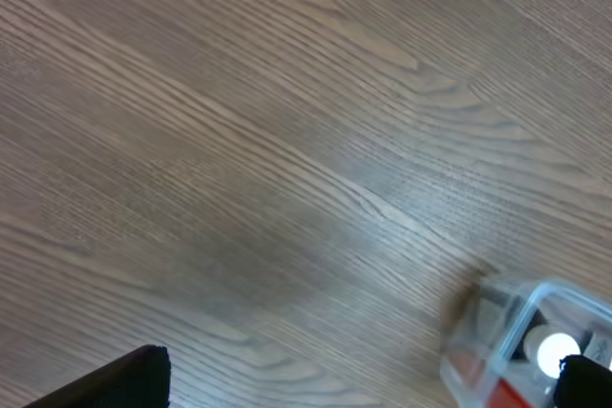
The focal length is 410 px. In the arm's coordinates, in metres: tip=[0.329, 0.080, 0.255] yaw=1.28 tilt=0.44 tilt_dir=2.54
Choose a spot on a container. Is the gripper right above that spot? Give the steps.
Container: pixel (514, 298)
Going straight down, the gripper lands at: (318, 253)
Gap right in the image ≈ 0.181 m
Gap up in the image ≈ -0.043 m
Image right, in the arm's axes = (cos(yaw), sin(yaw)) = (cos(1.28), sin(1.28)) = (0.287, 0.958)
Image up, in the arm's axes = (-sin(yaw), cos(yaw)) = (-0.958, 0.287)
Move = gap right * image right + gap up * image up = 0.181 * (0.287, 0.958) + (-0.043) * (-0.958, 0.287) = (0.093, 0.161) m
Goal = tip + move = (0.329, 0.080) + (0.093, 0.161) = (0.422, 0.241) m
Distance to move = sqrt(0.093^2 + 0.161^2) = 0.186 m
Lined up (within 0.02 m)? 0.186 >= 0.02, so no
